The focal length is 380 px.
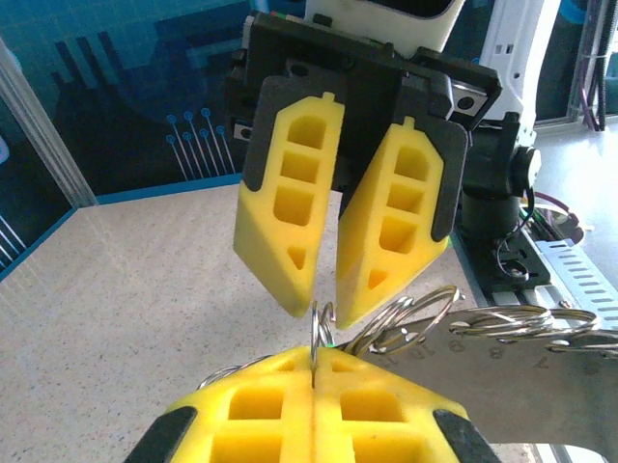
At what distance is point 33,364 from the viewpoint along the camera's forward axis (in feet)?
1.441

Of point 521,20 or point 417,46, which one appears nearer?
point 417,46

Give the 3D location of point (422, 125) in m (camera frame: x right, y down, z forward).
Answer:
(0.036, -0.034, 0.119)

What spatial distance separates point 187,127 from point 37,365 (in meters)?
0.484

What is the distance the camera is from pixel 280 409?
0.236 feet

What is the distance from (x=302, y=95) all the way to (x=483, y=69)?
7.5 centimetres

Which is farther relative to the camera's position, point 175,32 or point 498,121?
point 175,32

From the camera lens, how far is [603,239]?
42.2 centimetres

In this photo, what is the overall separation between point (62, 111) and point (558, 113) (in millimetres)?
950

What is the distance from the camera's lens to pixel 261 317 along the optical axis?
42.8cm

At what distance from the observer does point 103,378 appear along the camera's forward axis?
1.312 feet

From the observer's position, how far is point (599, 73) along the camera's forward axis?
0.605 m

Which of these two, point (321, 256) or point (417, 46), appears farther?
point (321, 256)

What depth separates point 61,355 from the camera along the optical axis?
0.440 meters

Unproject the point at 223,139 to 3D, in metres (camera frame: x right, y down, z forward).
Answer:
(-0.172, -0.184, 0.755)

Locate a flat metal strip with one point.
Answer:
(521, 362)

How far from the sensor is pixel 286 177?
0.116 meters

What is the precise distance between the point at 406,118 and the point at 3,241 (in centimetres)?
80.0
